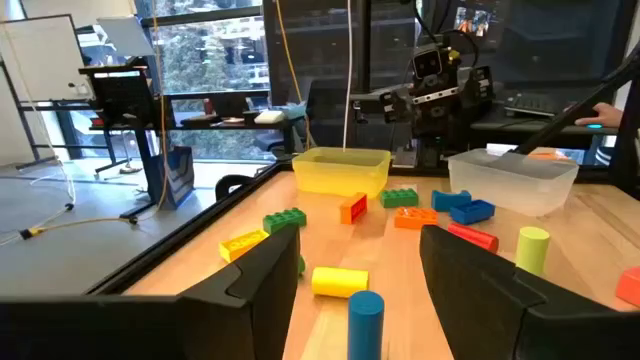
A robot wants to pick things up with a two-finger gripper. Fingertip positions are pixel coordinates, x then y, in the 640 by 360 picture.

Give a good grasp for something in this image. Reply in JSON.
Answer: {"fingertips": [[505, 250], [556, 263]]}

